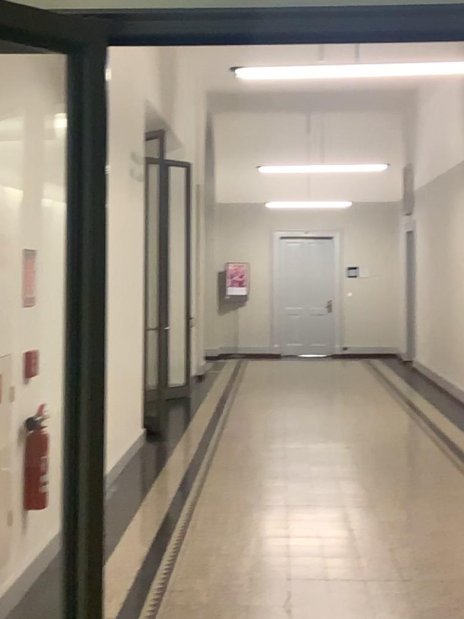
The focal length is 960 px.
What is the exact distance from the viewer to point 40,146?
184 centimetres

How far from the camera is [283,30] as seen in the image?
76.6 inches

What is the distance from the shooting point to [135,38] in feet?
6.20

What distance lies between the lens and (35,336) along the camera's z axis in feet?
6.34

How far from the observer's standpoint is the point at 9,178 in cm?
179

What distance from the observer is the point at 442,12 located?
6.34 feet
